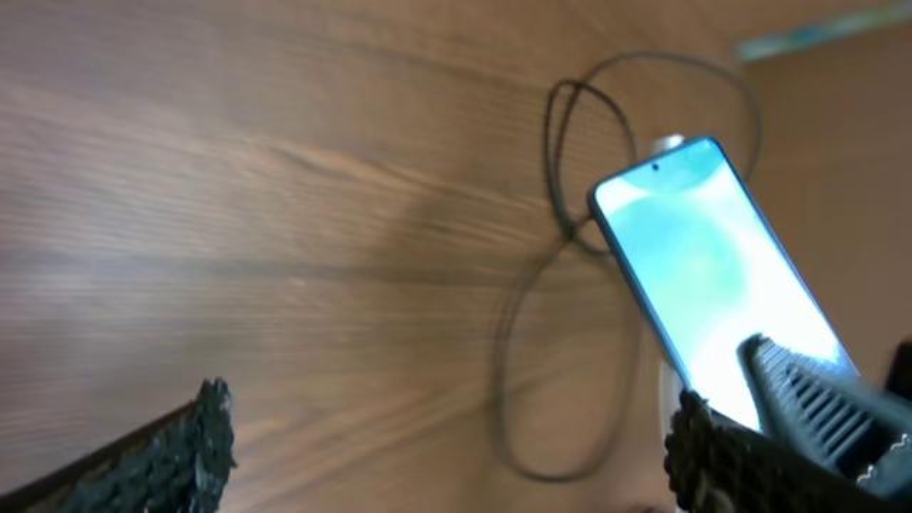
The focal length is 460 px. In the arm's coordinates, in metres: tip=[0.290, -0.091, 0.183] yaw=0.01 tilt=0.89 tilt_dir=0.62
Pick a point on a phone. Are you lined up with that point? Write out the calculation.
Phone: at (717, 285)
Going straight down, the gripper lands at: (175, 322)
Offset right in the picture: about 0.171 m
Offset up in the picture: about 0.023 m
Picture right, in the arm's axes = (cos(yaw), sin(yaw)) = (cos(0.01), sin(0.01)) = (1.000, 0.010)
Picture up, in the arm's axes = (-sin(yaw), cos(yaw)) = (-0.010, 1.000)
Move = offset right * picture right + offset up * picture up = 0.171 * (1.000, 0.010) + 0.023 * (-0.010, 1.000) = (0.171, 0.025) m
Target = tip + move = (0.290, -0.091) + (0.171, 0.025) = (0.461, -0.066) m
Length of the move = sqrt(0.171^2 + 0.025^2) = 0.173 m
Lined up (within 0.02 m)? 0.173 >= 0.02, so no
